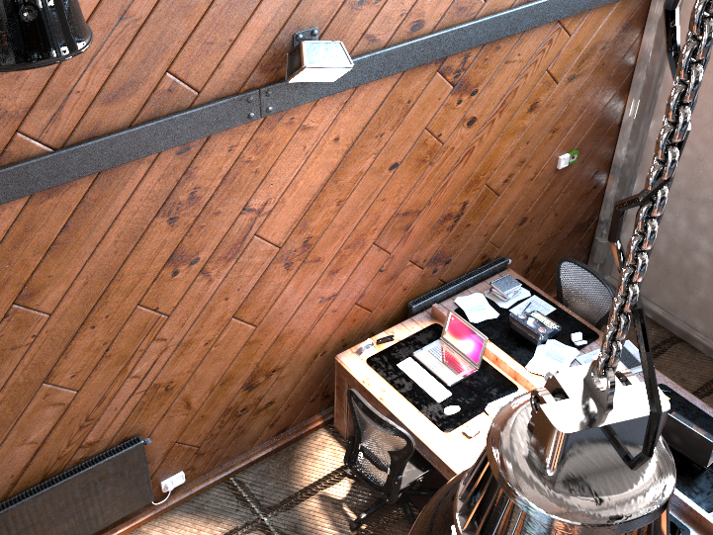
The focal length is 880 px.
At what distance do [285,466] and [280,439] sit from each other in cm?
20

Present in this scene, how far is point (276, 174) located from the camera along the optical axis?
5087 millimetres

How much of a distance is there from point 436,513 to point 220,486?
5.29 meters

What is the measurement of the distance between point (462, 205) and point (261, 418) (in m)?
2.10

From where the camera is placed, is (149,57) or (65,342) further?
(65,342)

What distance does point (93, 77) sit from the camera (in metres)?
4.06

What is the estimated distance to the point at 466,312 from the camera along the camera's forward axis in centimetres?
654

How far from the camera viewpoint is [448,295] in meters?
6.71

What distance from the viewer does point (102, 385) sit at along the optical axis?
5066 millimetres

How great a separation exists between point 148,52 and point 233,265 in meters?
1.50

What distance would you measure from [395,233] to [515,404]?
5.06m

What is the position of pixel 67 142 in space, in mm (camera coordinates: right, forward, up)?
(-1376, 4143, 593)

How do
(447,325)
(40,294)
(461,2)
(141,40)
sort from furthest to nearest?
(447,325)
(461,2)
(40,294)
(141,40)

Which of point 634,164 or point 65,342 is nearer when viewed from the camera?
point 65,342

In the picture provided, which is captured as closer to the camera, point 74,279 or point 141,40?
point 141,40

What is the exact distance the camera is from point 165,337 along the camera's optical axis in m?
5.19

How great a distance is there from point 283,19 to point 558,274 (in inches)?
125

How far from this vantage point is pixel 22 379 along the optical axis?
15.4 feet

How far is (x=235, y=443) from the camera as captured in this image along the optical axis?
6.15 meters

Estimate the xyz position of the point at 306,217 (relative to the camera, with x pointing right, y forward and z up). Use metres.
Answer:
(-0.31, 5.42, 0.31)

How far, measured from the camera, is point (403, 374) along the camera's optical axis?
237 inches

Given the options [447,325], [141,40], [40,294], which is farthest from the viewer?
[447,325]

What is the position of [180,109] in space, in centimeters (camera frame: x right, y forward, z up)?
(-90, 444, 80)
